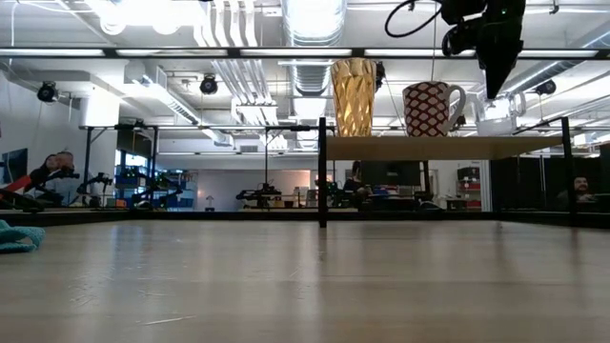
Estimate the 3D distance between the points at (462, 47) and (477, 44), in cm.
7.7
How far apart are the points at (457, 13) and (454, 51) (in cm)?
7.1
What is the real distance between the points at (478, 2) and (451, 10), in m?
0.05
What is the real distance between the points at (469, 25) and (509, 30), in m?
0.09
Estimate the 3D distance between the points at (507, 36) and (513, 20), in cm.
2.4
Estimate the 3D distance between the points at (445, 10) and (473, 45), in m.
0.09
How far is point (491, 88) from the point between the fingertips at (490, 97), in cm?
1.7
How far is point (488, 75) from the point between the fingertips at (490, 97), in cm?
3.9
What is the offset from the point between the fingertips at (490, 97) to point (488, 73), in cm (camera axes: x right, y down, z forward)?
-1.1, -3.8, -1.3
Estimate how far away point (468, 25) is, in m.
0.53
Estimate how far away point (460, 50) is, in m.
0.58
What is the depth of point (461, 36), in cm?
54.0
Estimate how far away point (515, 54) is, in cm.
50.2
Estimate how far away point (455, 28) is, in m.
0.54
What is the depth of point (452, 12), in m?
0.59
